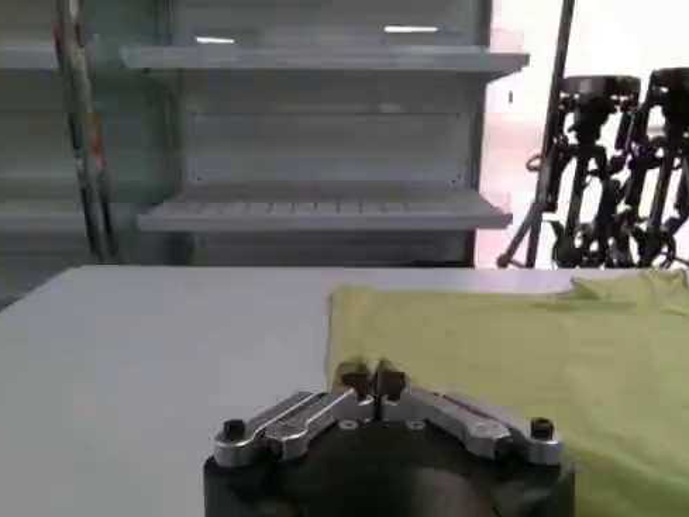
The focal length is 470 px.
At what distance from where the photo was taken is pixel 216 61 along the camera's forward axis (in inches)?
40.04

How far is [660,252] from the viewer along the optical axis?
1327 mm

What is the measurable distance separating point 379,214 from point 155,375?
0.808 m

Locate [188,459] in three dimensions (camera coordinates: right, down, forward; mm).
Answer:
(-99, 128, 292)

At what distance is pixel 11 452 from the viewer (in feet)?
0.969

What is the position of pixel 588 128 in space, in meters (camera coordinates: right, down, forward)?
(0.633, -0.337, 1.206)

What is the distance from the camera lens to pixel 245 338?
1.429ft

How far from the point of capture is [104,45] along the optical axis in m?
0.956

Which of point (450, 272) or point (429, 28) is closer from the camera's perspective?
point (450, 272)

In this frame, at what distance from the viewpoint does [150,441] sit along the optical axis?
0.307m

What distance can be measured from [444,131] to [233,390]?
1216mm

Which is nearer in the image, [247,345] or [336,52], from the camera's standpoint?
[247,345]

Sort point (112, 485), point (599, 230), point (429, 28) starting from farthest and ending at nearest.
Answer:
1. point (429, 28)
2. point (599, 230)
3. point (112, 485)

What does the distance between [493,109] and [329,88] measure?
0.501 meters

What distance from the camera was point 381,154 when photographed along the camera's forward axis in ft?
4.650

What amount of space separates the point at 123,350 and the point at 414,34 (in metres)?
1.241

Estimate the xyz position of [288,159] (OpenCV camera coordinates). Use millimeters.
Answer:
(-170, -297, 1409)

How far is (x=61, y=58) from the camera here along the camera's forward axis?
0.877 meters

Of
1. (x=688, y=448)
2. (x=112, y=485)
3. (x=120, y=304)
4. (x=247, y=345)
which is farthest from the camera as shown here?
(x=120, y=304)

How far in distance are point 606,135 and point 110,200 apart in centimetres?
122.1

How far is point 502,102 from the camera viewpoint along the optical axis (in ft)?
4.648

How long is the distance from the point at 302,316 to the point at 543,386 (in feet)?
0.773
